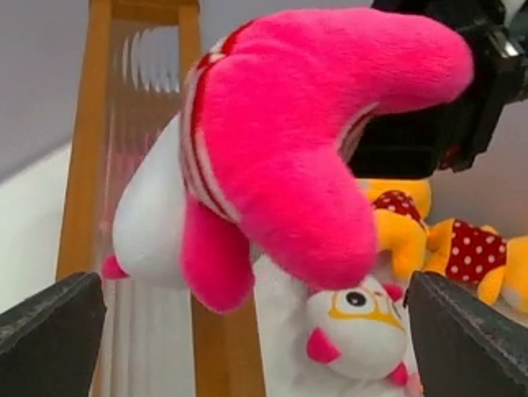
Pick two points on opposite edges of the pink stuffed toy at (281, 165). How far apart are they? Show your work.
Real size ≈ 12.6 cm
Endpoints: (207, 306), (365, 9)
Size in pixels = √((365 - 207)² + (306 - 9)²) = 336 px
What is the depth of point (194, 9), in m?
0.642
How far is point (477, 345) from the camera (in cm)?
9.9
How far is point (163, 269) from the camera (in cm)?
27.0
